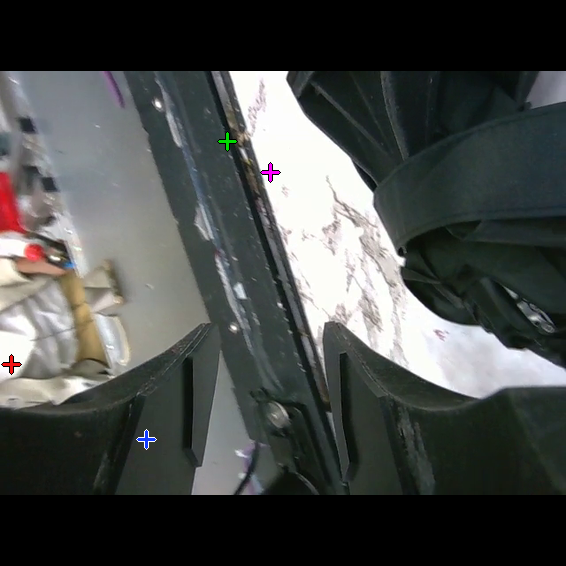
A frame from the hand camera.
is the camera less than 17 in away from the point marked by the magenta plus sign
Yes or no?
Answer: yes
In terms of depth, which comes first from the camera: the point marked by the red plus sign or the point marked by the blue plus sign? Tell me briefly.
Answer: The point marked by the blue plus sign is nearer.
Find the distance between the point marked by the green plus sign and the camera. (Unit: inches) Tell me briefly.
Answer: Looks like 11.9 in.
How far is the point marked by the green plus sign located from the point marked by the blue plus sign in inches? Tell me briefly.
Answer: Approximately 11.0 in.
